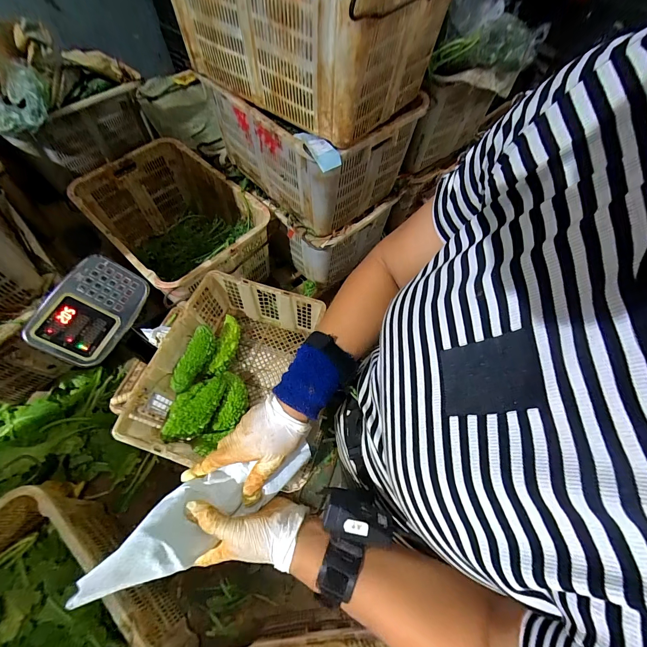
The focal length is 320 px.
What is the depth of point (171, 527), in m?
0.312
